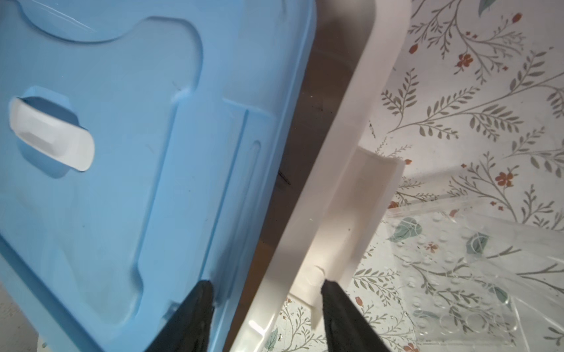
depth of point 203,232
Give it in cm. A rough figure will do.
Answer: 10 cm
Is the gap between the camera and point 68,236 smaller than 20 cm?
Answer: Yes
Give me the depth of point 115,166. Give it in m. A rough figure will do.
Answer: 0.12 m
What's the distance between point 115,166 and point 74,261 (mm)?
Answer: 67 mm
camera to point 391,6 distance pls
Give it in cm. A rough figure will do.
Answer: 9 cm
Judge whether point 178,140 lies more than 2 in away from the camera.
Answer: Yes
